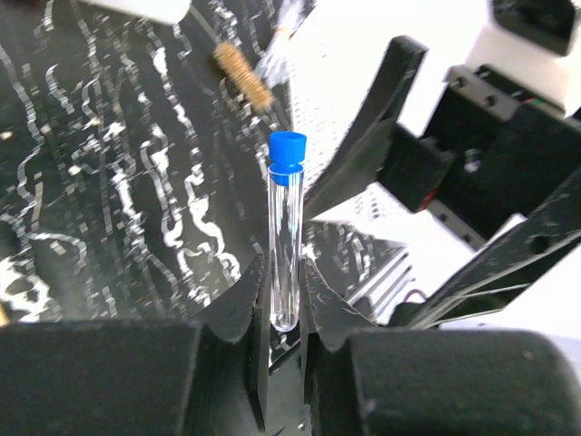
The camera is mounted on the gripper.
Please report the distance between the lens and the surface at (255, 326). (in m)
About 0.090 m
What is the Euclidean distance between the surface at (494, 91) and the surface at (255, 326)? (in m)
About 0.176 m
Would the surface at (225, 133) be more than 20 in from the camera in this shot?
No
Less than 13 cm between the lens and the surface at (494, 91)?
No
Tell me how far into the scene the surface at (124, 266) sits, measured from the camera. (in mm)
About 302 mm
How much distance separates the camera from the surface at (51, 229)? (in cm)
About 26.6 cm
